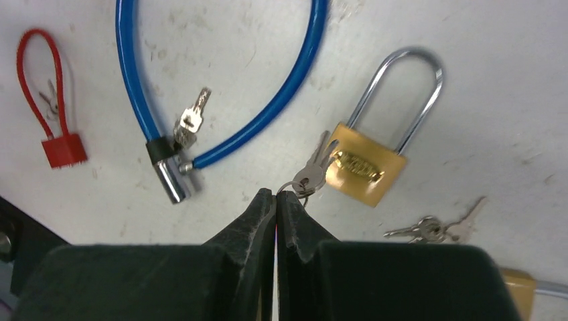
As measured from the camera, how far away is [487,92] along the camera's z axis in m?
0.196

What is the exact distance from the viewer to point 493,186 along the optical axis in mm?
209

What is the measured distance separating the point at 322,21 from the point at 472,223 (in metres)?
0.187

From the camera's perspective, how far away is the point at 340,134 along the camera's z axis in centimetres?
21.7

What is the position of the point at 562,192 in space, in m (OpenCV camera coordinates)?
(0.194, 0.023, 0.198)

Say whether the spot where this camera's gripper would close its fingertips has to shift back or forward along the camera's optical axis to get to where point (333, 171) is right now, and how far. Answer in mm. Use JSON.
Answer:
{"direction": "forward", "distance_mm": 75}

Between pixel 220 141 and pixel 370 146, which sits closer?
pixel 370 146

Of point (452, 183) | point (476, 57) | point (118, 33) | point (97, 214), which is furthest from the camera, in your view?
point (97, 214)

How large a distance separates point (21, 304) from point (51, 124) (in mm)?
361

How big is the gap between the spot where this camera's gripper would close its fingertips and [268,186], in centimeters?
10.9

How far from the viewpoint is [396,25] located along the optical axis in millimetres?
201

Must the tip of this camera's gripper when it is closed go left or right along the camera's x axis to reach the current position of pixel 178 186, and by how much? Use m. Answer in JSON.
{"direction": "left", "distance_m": 0.088}

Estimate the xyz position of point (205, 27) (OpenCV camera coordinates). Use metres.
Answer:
(-0.062, -0.109, 0.238)

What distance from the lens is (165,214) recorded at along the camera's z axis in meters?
0.297

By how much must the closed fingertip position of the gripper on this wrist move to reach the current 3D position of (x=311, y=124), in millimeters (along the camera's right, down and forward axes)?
(26, -47, 85)

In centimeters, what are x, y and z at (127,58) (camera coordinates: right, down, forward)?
(-13.4, -8.8, 25.0)

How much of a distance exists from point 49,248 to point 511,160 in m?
0.489

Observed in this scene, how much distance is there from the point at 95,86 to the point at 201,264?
0.312 meters

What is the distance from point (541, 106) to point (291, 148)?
17.4 centimetres

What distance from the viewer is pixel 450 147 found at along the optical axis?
21.1 cm

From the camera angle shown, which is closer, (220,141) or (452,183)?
(452,183)

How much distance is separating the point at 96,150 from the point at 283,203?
0.269m

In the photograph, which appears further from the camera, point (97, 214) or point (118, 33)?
point (97, 214)

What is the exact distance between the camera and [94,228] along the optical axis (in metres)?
0.330

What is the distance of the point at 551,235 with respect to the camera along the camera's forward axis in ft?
0.678

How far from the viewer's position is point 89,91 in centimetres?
28.5

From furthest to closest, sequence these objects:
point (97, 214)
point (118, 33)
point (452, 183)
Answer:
point (97, 214), point (118, 33), point (452, 183)
